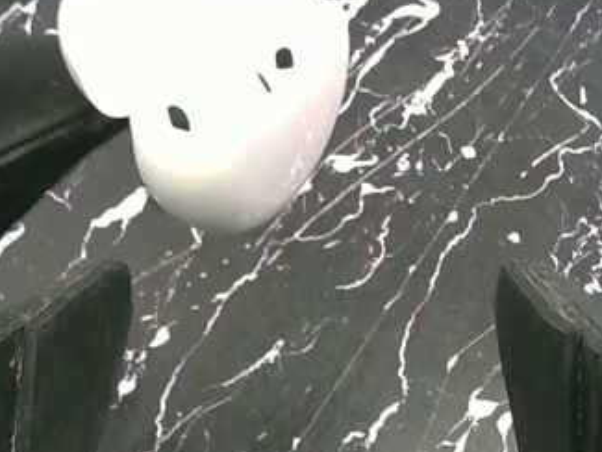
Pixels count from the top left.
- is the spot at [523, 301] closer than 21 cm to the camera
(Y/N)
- Y
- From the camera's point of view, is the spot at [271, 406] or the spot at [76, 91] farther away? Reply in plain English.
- Looking at the spot at [76, 91] and the spot at [271, 406], the one further back is the spot at [271, 406].
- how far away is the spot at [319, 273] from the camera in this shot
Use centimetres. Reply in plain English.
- From where the picture was taken, the spot at [319, 273] is about 29.8 cm away.
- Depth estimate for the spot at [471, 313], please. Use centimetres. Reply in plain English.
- Relative to the camera, the spot at [471, 313] sits at a depth of 27.8 cm.
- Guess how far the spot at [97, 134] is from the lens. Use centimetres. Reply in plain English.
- The camera is separated from the spot at [97, 134] by 12.9 cm.
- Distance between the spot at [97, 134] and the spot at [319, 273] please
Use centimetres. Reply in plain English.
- Going straight from the spot at [97, 134] to the spot at [319, 273] covers 17.8 cm.
